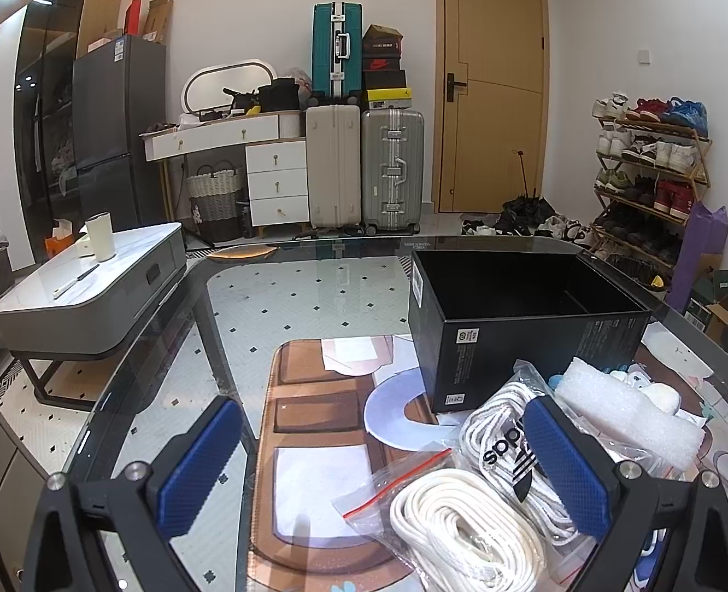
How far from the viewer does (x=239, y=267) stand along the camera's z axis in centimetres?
49.5

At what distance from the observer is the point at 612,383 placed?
13.4 centimetres

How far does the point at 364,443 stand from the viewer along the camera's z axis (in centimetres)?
19.4

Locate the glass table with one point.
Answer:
(304,287)

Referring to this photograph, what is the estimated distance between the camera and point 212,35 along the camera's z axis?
1.592m

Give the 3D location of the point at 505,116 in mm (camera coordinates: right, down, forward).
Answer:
(1018, -1329, 2057)

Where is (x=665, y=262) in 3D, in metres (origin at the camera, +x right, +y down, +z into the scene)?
(1.358, -0.160, 1.054)

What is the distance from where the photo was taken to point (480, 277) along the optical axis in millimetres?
296

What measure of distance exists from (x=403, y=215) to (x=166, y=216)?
5.074ft

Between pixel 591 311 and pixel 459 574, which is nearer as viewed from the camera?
pixel 459 574

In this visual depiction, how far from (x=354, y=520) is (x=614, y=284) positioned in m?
0.268

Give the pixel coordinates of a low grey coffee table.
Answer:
(91, 282)

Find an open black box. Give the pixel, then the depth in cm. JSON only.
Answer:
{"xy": [523, 320], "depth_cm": 18.3}

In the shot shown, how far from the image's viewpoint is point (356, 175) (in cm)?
177.0

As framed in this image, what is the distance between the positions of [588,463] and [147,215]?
2.274 metres

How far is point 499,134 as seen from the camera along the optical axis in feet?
6.968

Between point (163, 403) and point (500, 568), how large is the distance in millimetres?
279

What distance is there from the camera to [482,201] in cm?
237.0

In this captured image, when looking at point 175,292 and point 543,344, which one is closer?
point 543,344

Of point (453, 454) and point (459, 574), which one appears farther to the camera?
point (453, 454)

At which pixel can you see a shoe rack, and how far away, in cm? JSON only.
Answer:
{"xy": [648, 183], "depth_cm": 115.9}
